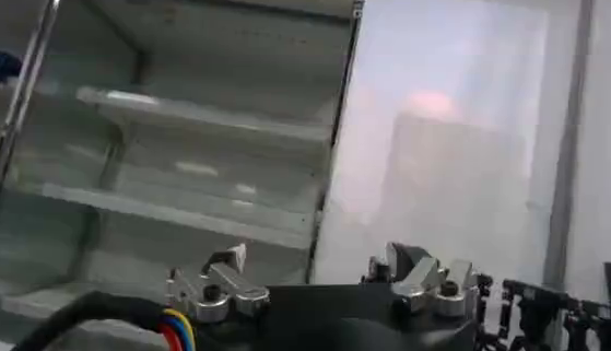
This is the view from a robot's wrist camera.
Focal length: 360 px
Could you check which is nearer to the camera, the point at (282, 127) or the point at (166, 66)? The point at (282, 127)
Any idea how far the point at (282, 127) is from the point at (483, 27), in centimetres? 128 centimetres
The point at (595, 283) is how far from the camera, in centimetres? 162 centimetres
